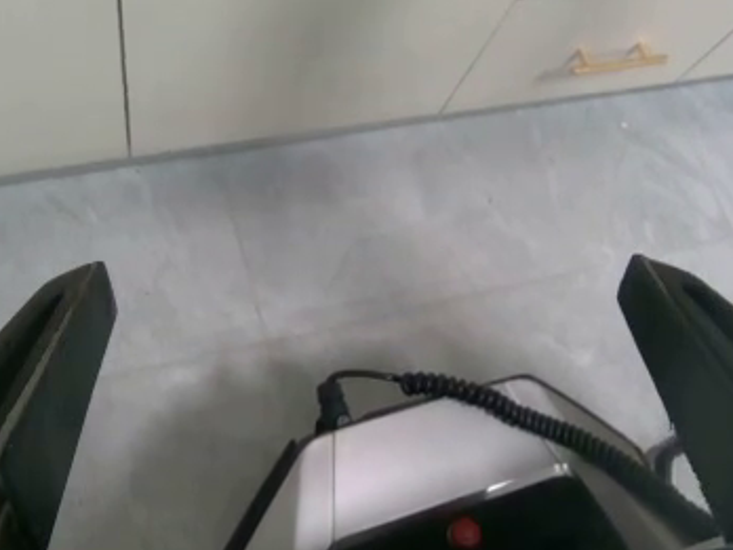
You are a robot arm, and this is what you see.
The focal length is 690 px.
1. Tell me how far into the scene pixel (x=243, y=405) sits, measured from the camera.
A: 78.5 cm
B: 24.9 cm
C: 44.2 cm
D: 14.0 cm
A
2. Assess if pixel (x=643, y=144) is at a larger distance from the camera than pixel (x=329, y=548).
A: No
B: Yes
B
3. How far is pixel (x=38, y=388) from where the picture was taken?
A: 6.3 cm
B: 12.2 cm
B
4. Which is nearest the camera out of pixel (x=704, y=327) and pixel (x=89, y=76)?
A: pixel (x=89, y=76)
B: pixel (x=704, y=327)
B
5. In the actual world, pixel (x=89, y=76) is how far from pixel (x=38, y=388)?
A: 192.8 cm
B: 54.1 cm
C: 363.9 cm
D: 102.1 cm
B
